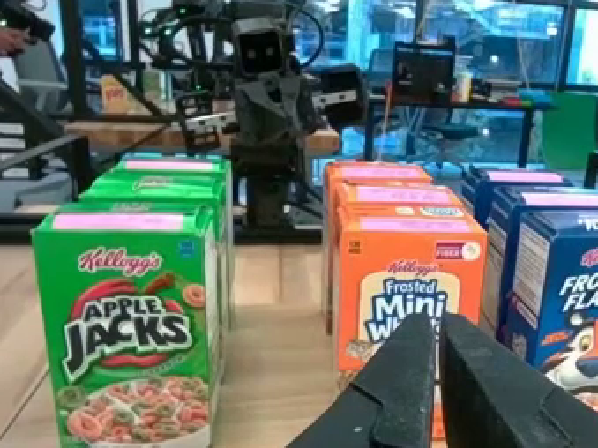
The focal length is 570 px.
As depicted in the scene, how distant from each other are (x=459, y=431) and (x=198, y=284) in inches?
8.65

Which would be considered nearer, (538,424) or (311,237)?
(538,424)

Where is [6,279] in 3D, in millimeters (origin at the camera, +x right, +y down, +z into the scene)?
(-261, 51, 565)

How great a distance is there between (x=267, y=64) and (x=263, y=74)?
1.0cm

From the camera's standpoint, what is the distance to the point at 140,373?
30.3 cm

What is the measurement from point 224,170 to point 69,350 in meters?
0.14

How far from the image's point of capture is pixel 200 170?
0.38 metres

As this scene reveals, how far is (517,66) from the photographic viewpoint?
12.800 ft

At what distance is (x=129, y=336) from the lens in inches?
11.67

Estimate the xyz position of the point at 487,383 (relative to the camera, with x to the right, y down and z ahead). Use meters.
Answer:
(0.025, 0.021, 0.072)

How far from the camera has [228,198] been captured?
387 mm

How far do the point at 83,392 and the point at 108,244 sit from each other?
0.264 ft

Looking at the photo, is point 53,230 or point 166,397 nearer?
point 53,230

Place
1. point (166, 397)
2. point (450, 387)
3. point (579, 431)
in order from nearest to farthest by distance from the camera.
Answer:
point (579, 431), point (450, 387), point (166, 397)

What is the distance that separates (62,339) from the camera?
0.968 feet

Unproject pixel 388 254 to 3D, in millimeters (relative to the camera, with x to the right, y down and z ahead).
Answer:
(44, 15, 272)

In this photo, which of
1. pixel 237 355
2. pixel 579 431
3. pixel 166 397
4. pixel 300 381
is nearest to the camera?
pixel 579 431

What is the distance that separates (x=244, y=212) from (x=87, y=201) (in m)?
0.41

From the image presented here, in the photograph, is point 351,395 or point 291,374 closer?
point 351,395

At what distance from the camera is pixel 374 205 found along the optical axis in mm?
300

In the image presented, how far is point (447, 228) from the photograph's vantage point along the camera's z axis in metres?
0.27

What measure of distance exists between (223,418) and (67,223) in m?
0.14

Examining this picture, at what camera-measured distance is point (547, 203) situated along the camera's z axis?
307 millimetres
